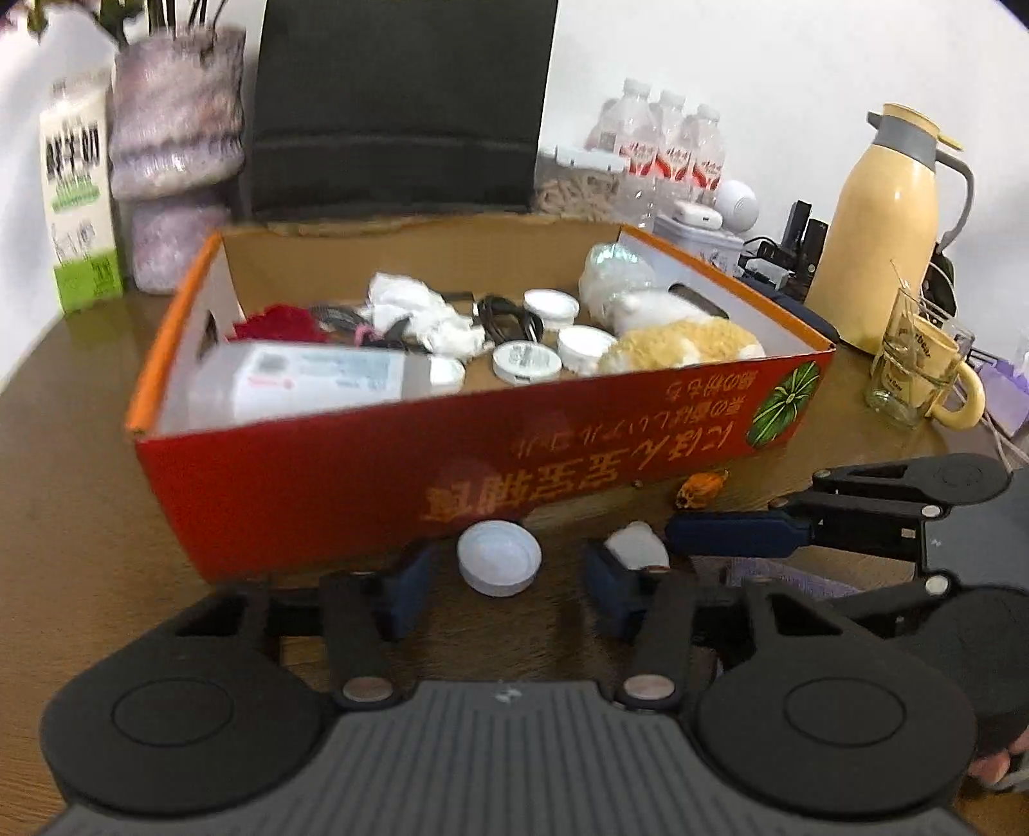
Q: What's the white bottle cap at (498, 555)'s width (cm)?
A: Close to 3.0 cm.
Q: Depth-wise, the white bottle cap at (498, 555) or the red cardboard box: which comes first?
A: It looks like the red cardboard box is nearer.
